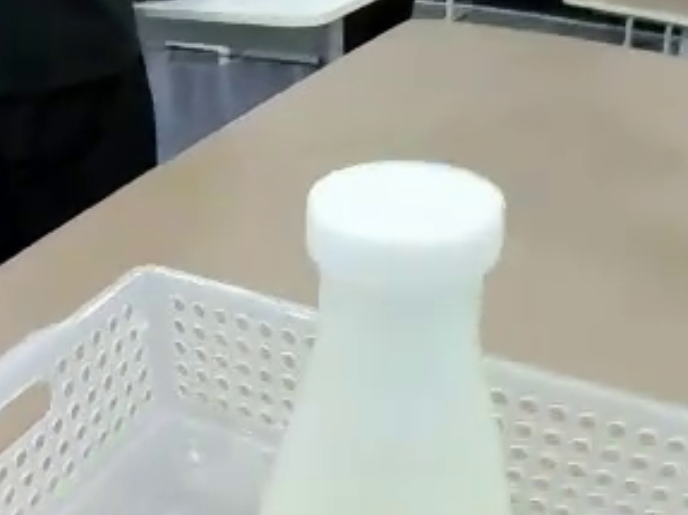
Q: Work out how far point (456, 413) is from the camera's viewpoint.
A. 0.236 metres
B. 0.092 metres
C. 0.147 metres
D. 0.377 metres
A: A.
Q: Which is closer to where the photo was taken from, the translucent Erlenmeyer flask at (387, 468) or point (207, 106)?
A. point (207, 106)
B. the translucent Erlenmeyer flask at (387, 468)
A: B.
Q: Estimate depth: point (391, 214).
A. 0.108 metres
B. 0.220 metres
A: B.
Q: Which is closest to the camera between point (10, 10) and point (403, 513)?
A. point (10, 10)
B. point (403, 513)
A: B.
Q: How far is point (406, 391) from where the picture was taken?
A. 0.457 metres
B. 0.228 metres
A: B.
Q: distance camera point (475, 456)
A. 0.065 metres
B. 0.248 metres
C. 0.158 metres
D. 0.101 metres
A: B.
